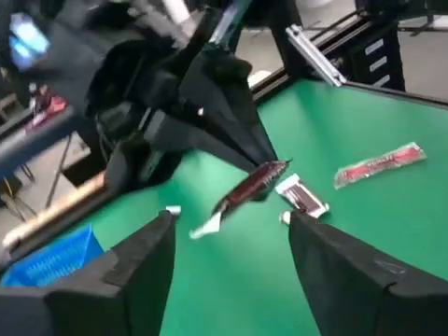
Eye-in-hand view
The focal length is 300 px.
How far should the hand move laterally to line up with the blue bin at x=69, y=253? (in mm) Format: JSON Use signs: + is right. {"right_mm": -213}
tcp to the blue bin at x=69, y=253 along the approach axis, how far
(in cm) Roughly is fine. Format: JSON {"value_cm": 28}
